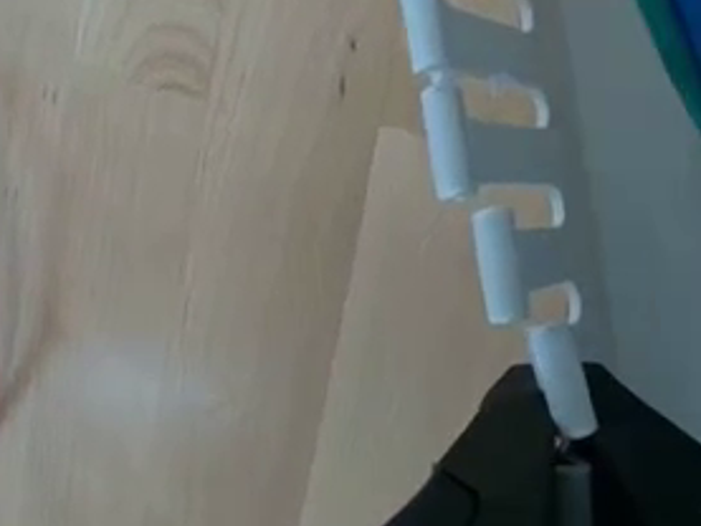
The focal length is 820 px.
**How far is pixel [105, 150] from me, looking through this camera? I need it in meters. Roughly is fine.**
0.20

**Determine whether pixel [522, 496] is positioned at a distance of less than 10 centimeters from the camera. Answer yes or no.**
yes

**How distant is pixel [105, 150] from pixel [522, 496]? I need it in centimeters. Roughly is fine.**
15

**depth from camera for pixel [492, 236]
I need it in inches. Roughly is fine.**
4

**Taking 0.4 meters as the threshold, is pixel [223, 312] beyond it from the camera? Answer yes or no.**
no

